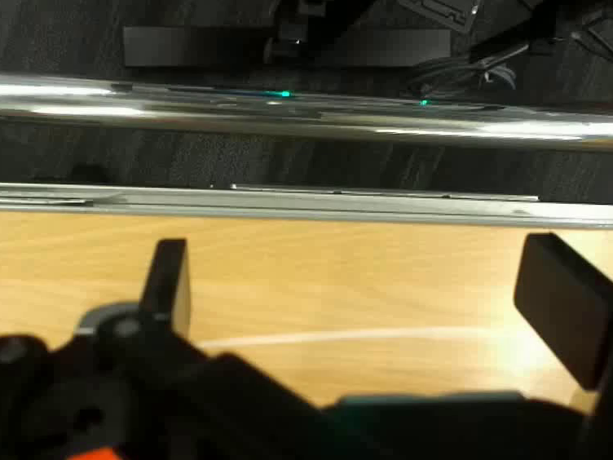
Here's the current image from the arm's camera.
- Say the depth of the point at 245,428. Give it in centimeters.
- Approximately 7.8 cm
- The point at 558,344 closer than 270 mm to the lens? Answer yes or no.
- Yes
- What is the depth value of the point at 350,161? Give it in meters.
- Approximately 1.066 m
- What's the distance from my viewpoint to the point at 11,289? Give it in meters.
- Approximately 0.265 m
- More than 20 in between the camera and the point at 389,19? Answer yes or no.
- Yes
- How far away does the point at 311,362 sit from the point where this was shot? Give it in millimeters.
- Approximately 287 mm
